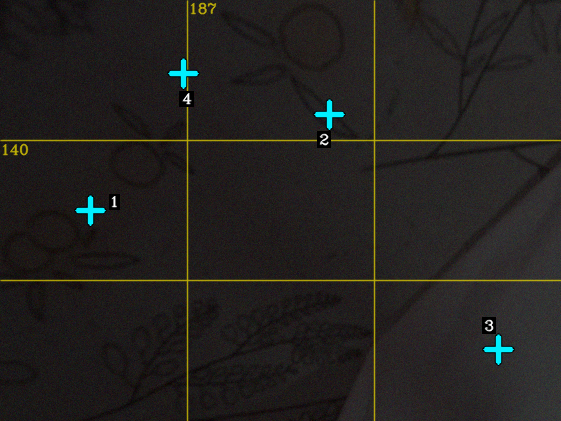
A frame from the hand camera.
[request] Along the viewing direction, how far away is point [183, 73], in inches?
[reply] 3.0 inches
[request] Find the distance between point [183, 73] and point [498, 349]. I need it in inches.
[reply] 2.6 inches
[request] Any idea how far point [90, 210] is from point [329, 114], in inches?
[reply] 1.3 inches
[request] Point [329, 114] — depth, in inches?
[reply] 3.2 inches
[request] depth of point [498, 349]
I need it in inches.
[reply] 3.7 inches
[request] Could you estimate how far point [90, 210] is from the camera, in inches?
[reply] 3.1 inches
